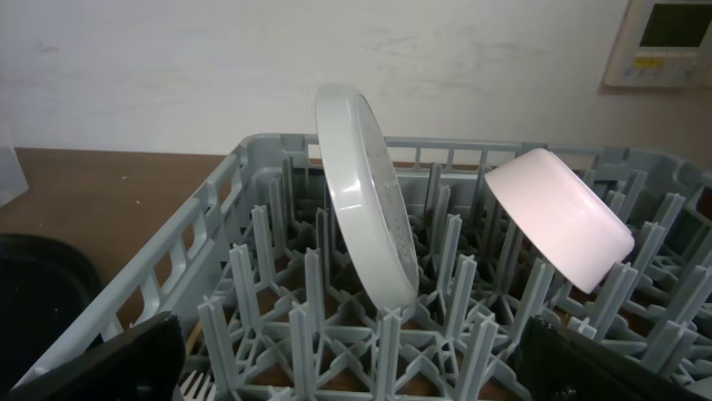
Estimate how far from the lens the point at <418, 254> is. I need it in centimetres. approximately 38.3 cm
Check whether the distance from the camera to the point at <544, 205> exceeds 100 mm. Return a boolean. true
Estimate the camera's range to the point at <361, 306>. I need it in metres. approximately 0.306 m
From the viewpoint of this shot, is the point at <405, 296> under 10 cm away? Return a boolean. false
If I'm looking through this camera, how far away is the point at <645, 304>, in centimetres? approximately 32.6 cm
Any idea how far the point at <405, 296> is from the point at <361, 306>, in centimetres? approximately 8.8 cm
